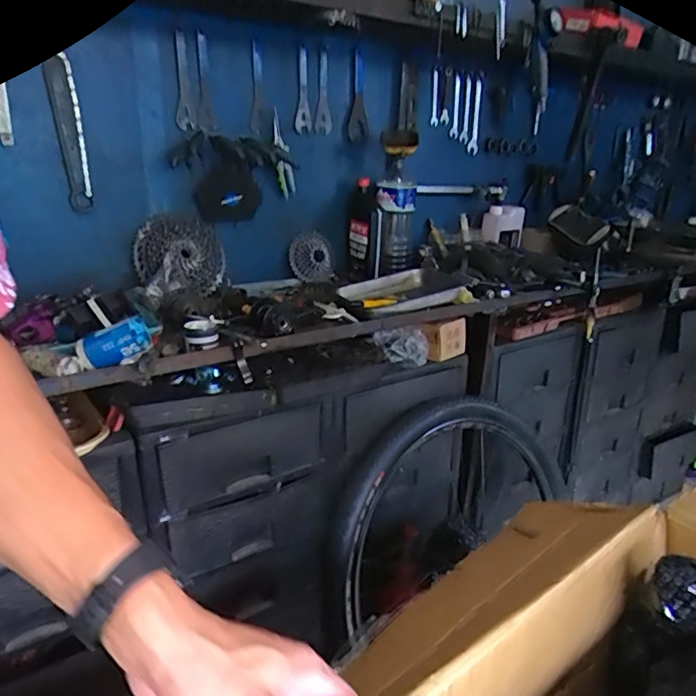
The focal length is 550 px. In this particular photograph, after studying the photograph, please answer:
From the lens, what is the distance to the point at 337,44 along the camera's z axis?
120.7 centimetres

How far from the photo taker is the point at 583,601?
629 millimetres

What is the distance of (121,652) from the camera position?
0.315 m

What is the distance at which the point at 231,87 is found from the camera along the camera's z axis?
3.779 ft

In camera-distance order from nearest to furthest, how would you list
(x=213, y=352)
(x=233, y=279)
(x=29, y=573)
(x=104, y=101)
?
(x=29, y=573) → (x=213, y=352) → (x=104, y=101) → (x=233, y=279)

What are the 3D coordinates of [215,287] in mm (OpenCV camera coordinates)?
(-300, -138, 1235)

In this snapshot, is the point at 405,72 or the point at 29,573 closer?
the point at 29,573

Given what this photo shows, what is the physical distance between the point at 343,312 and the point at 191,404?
0.356 m

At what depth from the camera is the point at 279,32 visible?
3.708 ft

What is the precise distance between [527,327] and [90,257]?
1.023 m

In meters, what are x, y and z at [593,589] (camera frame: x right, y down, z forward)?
(0.289, 0.284, 0.641)

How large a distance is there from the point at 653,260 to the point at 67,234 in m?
1.606

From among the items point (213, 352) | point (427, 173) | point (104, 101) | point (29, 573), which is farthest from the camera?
point (427, 173)

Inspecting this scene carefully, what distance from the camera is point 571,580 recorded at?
24.04 inches

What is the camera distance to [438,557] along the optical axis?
3.872 feet

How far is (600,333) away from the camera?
1520 mm

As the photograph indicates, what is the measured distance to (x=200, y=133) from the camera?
3.649ft

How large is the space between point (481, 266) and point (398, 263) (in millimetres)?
219

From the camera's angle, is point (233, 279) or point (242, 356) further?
point (233, 279)

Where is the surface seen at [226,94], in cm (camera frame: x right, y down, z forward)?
(-25.7, -53.4, 114.9)

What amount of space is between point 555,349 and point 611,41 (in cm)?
76.5

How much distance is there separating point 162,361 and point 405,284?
0.628 meters

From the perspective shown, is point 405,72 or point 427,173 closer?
point 405,72
